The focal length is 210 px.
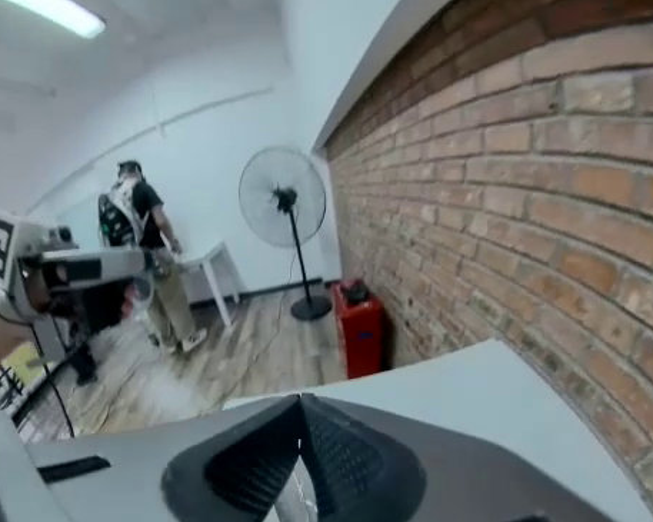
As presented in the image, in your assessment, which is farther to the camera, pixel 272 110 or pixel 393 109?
pixel 272 110

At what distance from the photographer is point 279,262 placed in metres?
2.286

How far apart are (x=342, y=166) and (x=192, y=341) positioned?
1.808m

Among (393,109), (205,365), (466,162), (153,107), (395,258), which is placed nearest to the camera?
(466,162)

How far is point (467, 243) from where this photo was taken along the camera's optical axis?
0.491m

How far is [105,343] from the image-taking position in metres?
1.477

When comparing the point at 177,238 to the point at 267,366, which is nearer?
the point at 267,366

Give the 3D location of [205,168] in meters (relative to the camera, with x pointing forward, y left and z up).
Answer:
(1.890, 1.174, 0.951)

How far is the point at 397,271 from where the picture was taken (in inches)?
36.45

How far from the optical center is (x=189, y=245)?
6.831 feet

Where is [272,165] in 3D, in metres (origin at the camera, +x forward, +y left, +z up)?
(1.634, 0.417, 0.769)

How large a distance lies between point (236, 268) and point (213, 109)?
164.5 cm

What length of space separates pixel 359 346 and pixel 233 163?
1960 millimetres

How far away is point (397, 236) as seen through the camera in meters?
0.871

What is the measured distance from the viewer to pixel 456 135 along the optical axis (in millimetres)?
449

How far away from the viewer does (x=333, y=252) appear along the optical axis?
232.4 cm

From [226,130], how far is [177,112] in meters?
0.576
